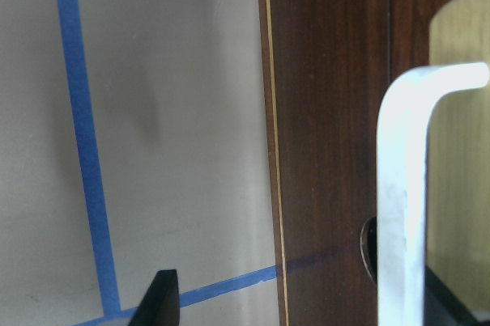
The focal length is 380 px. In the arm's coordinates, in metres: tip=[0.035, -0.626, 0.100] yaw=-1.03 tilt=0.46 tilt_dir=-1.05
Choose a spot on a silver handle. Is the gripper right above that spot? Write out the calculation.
Silver handle: at (404, 189)
Spot straight below the gripper: (213, 211)
Offset right in the picture: about 0.005 m
Offset up in the picture: about 0.049 m
Picture right, in the arm's axes = (cos(yaw), sin(yaw)) = (cos(-1.03), sin(-1.03)) = (0.515, -0.857)
Picture up, in the arm's axes = (-sin(yaw), cos(yaw)) = (0.857, 0.515)
Move = offset right * picture right + offset up * picture up = 0.005 * (0.515, -0.857) + 0.049 * (0.857, 0.515) = (0.045, 0.021) m
New position = tip + move = (0.035, -0.626) + (0.045, 0.021) = (0.080, -0.605) m
Distance to move = sqrt(0.045^2 + 0.021^2) = 0.050 m
Lined up (within 0.02 m)? 0.050 >= 0.02, so no
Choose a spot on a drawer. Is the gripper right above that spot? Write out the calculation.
Drawer: at (332, 149)
Spot straight below the gripper: (213, 211)
Offset right in the picture: about 0.041 m
Offset up in the picture: about 0.049 m
Picture right, in the arm's axes = (cos(yaw), sin(yaw)) = (cos(-1.03), sin(-1.03)) = (0.515, -0.857)
Picture up, in the arm's axes = (-sin(yaw), cos(yaw)) = (0.857, 0.515)
Move = offset right * picture right + offset up * picture up = 0.041 * (0.515, -0.857) + 0.049 * (0.857, 0.515) = (0.063, -0.010) m
New position = tip + move = (0.035, -0.626) + (0.063, -0.010) = (0.098, -0.636) m
Distance to move = sqrt(0.063^2 + (-0.010)^2) = 0.064 m
Lined up (within 0.02 m)? 0.064 >= 0.02, so no
